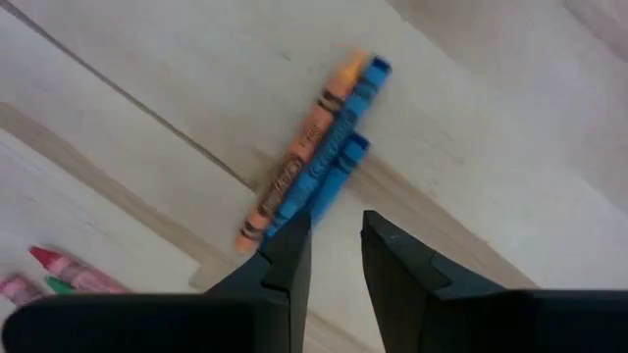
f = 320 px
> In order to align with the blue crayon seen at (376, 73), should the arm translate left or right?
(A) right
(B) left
A
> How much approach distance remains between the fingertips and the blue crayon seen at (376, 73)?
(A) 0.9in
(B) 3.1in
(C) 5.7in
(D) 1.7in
A
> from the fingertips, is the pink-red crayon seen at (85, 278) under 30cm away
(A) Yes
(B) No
A
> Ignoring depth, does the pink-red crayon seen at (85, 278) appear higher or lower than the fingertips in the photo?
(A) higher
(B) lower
B
